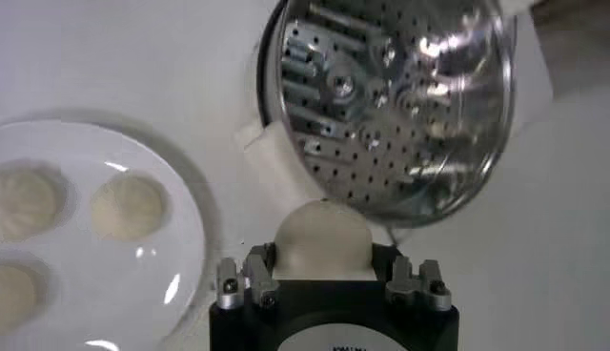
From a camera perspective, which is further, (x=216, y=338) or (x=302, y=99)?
(x=302, y=99)

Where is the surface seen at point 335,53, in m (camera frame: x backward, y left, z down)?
(-0.357, -0.031, -0.141)

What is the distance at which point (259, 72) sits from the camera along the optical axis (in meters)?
0.318

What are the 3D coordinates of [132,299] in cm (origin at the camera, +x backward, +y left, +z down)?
(-42.3, 24.0, 16.8)

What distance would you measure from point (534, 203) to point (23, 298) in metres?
0.974

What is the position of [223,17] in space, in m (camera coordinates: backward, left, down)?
(-0.448, 0.123, -0.230)

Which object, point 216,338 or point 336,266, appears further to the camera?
point 336,266

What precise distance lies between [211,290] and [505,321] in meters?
0.703

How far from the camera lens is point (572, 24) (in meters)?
1.031

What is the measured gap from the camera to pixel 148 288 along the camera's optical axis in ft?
1.405

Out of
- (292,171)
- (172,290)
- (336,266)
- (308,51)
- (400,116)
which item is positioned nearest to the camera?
(336,266)

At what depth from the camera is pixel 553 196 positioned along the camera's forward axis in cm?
78.1

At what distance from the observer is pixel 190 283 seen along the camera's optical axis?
440 millimetres

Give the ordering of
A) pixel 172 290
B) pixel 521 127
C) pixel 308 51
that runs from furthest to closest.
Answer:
1. pixel 521 127
2. pixel 172 290
3. pixel 308 51

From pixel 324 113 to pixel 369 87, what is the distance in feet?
0.224

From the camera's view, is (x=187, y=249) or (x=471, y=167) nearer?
(x=471, y=167)

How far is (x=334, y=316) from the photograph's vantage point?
5.38 inches

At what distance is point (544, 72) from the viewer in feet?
2.407

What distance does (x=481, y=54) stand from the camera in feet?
1.267

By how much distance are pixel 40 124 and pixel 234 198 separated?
0.807 feet

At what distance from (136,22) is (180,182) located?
217mm

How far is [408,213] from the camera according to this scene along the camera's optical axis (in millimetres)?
347

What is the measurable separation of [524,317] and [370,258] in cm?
79.0
